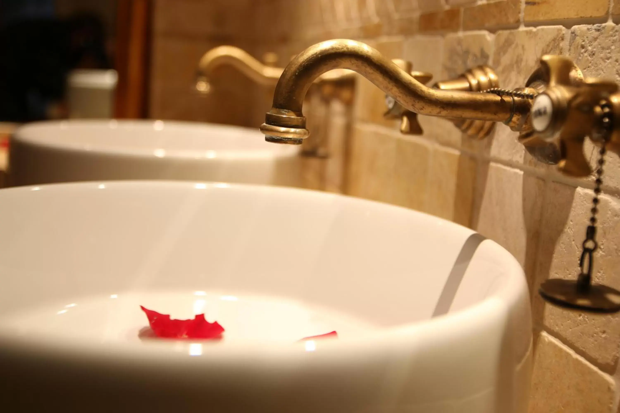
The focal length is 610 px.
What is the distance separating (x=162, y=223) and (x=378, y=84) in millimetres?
262

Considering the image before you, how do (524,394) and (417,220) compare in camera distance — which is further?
(417,220)

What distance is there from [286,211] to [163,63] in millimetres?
1135

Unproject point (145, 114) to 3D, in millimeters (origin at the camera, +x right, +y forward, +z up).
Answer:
(-446, 1646, 249)

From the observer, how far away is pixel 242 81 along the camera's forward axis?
164cm

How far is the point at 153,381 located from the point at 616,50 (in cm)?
35

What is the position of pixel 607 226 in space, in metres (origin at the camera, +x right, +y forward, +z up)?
(0.20, 0.40, -0.01)

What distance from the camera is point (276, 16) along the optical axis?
139cm

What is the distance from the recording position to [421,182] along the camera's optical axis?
0.73 meters

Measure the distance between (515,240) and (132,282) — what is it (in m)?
0.34

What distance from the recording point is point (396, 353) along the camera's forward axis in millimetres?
247

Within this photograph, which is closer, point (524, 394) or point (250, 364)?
point (250, 364)

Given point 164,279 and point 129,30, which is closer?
point 164,279

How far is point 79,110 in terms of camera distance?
6.87 ft

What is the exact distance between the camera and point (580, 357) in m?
0.42

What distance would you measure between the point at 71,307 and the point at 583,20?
47cm

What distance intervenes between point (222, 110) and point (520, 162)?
48.3 inches

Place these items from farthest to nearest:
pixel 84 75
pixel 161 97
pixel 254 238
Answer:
pixel 84 75, pixel 161 97, pixel 254 238

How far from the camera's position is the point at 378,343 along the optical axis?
9.7 inches

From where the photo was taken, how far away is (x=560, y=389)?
17.6 inches

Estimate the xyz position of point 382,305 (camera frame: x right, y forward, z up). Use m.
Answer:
(0.06, 0.50, -0.08)

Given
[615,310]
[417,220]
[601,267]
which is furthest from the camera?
[417,220]

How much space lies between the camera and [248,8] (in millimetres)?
1609
